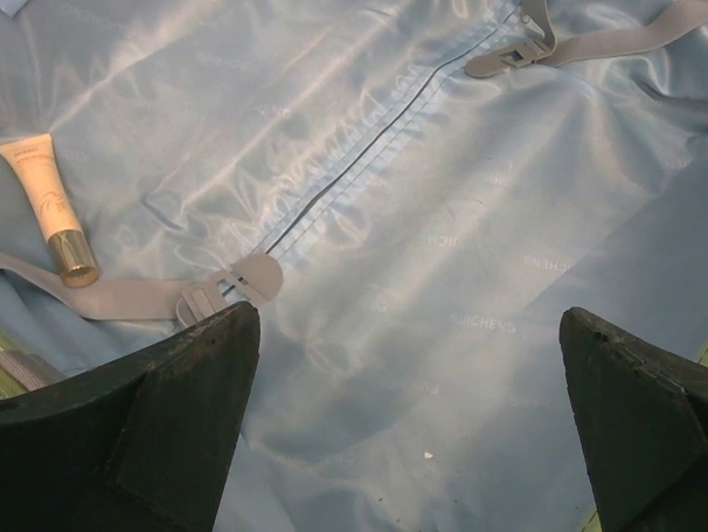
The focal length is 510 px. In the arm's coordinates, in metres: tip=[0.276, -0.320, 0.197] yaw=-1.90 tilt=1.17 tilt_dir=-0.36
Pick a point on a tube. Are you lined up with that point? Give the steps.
Tube: at (29, 157)
Spot straight below the gripper: (392, 362)
Gap right in the image ≈ -0.227 m
Gap up in the image ≈ 0.122 m
Image right, in the arm's axes = (cos(yaw), sin(yaw)) = (cos(-1.90), sin(-1.90)) = (-0.323, -0.946)
Image up, in the arm's axes = (-sin(yaw), cos(yaw)) = (0.946, -0.323)
Move = gap right * image right + gap up * image up = -0.227 * (-0.323, -0.946) + 0.122 * (0.946, -0.323) = (0.189, 0.175) m
New position = tip + move = (0.276, -0.320) + (0.189, 0.175) = (0.465, -0.145) m
Distance to move = sqrt(0.189^2 + 0.175^2) = 0.258 m
Lined up (within 0.02 m)? 0.258 >= 0.02, so no
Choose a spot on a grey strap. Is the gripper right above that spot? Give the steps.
Grey strap: at (707, 2)
Spot straight below the gripper: (392, 362)
Gap right in the image ≈ 0.190 m
Gap up in the image ≈ 0.213 m
Image right, in the arm's axes = (cos(yaw), sin(yaw)) = (cos(-1.90), sin(-1.90)) = (-0.323, -0.946)
Image up, in the arm's axes = (-sin(yaw), cos(yaw)) = (0.946, -0.323)
Move = gap right * image right + gap up * image up = 0.190 * (-0.323, -0.946) + 0.213 * (0.946, -0.323) = (0.140, -0.249) m
New position = tip + move = (0.276, -0.320) + (0.140, -0.249) = (0.416, -0.569) m
Distance to move = sqrt(0.140^2 + (-0.249)^2) = 0.286 m
Lined up (within 0.02 m)? 0.286 >= 0.02, so no
